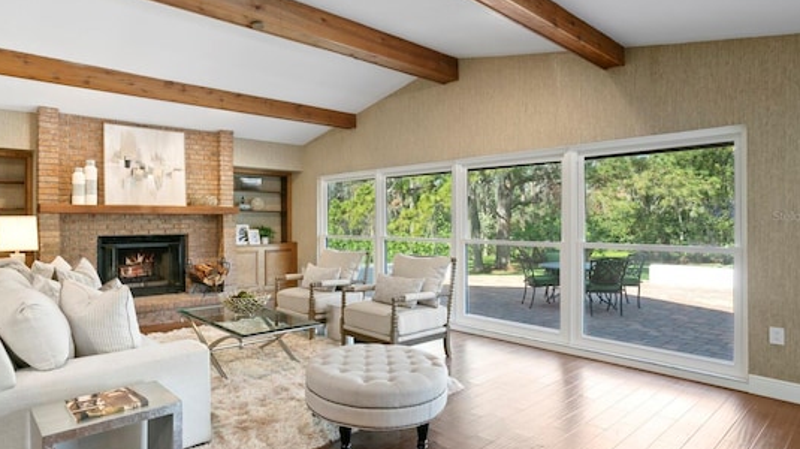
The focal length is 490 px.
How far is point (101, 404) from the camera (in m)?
2.13
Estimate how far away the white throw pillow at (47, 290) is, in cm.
304.2
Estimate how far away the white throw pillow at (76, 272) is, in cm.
396.3
